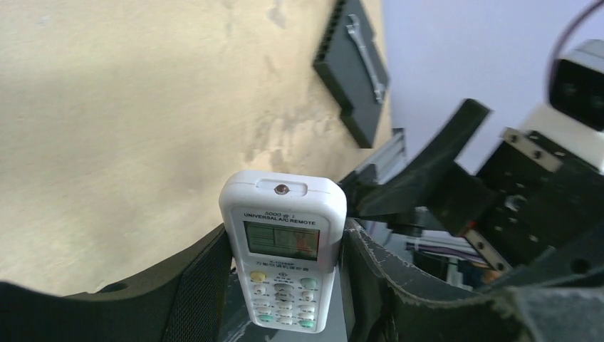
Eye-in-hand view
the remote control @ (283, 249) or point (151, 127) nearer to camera the remote control @ (283, 249)
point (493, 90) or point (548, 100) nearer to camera point (548, 100)
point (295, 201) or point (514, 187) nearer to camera point (295, 201)
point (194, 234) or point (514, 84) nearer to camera point (194, 234)
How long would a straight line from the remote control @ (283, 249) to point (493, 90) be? 64.4cm
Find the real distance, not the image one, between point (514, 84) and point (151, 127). 63.8cm
